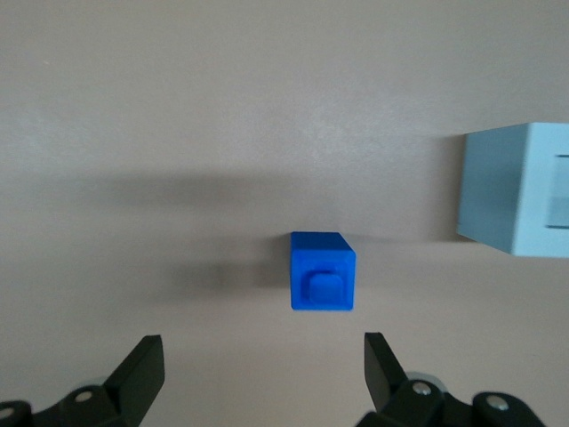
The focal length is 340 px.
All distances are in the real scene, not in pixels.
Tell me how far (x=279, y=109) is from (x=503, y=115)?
0.198 m

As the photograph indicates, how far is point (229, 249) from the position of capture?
314 mm

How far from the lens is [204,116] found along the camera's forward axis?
29.6 cm

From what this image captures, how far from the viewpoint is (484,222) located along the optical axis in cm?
26.9

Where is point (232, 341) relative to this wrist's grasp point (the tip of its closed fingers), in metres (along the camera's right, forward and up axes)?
(-0.044, 0.172, -0.068)

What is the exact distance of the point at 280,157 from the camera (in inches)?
11.90

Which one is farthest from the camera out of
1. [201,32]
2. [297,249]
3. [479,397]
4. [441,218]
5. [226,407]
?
[226,407]

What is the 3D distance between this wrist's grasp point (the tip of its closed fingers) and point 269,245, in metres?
0.161

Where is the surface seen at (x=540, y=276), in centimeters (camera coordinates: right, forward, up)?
(24.0, 32.2, -5.9)

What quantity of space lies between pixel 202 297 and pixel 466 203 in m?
0.252

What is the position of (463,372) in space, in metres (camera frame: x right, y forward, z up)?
(0.173, 0.335, -0.156)

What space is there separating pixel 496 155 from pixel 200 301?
0.278 metres

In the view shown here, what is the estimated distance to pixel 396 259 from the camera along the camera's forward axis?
31.8cm

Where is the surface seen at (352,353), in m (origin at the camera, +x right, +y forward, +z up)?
(0.062, 0.331, -0.135)

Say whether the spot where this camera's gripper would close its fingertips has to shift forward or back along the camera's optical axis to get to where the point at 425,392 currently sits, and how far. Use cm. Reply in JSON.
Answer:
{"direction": "back", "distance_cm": 6.3}

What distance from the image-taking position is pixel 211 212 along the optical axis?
1.012 feet

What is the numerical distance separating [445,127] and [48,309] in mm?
401

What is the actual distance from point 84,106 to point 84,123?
14mm

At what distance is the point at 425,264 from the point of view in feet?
1.045

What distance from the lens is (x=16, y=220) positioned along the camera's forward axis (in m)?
0.306

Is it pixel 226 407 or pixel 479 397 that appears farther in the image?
pixel 226 407

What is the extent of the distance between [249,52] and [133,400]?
26.6 cm

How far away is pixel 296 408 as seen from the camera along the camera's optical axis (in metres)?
0.338

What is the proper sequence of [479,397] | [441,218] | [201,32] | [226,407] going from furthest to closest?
1. [226,407]
2. [441,218]
3. [201,32]
4. [479,397]

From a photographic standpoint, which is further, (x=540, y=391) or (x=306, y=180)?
(x=540, y=391)

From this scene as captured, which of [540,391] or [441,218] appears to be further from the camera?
[540,391]

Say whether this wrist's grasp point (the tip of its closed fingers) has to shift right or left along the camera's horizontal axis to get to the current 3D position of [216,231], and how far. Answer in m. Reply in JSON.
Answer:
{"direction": "left", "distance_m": 0.055}
